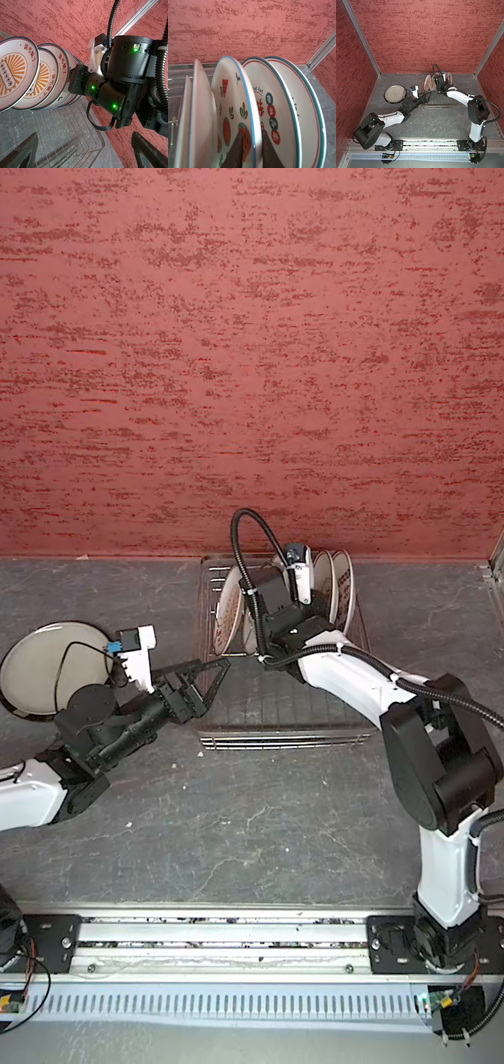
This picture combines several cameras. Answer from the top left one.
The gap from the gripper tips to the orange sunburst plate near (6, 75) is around 23.7 cm.
